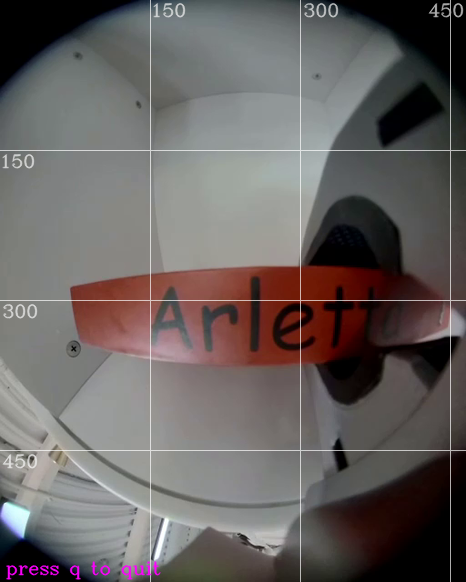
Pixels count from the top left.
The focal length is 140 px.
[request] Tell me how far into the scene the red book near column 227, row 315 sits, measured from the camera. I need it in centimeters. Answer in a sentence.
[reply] The z-distance from the camera to the red book near column 227, row 315 is 5.7cm.
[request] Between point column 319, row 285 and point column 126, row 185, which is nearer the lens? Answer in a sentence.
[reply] Of point column 126, row 185 and point column 319, row 285, the shallower in depth is point column 319, row 285.
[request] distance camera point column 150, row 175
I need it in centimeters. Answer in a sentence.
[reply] The z-distance from the camera to point column 150, row 175 is 15.8cm.
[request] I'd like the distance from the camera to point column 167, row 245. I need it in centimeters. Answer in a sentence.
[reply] The camera depth at point column 167, row 245 is 20.4cm.
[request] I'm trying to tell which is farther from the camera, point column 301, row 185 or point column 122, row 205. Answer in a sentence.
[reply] In this photo, of point column 301, row 185 and point column 122, row 205, the more distant one is point column 301, row 185.
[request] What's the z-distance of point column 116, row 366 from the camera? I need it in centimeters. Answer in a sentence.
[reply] Along the camera's viewing axis, point column 116, row 366 is 10.7cm out.
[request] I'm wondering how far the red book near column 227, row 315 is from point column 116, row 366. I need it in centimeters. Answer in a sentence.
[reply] The red book near column 227, row 315 lies at a distance from point column 116, row 366 of about 14.2cm.
